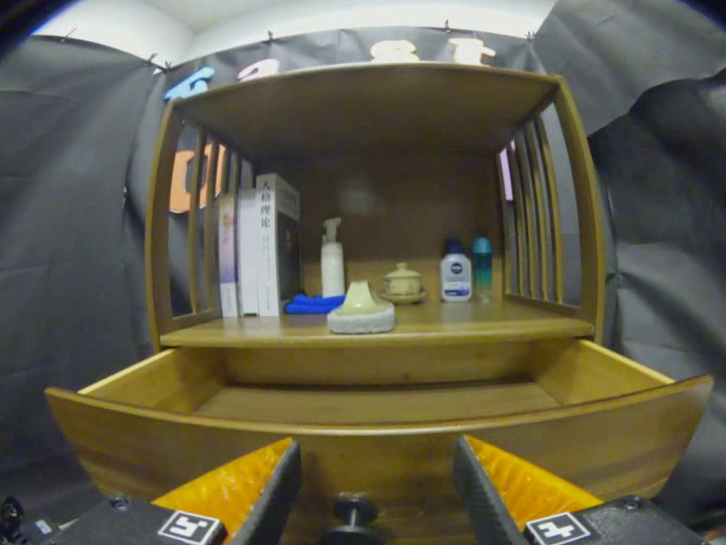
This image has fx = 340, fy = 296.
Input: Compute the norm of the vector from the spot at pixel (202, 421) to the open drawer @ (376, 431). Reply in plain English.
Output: The spot at pixel (202, 421) and the open drawer @ (376, 431) sit about 0.102 metres from each other.
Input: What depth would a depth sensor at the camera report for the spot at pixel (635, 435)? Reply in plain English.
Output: In camera coordinates, the spot at pixel (635, 435) has a depth of 0.139 metres.
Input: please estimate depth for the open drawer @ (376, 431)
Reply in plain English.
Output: The range from the camera to the open drawer @ (376, 431) is 0.152 metres.
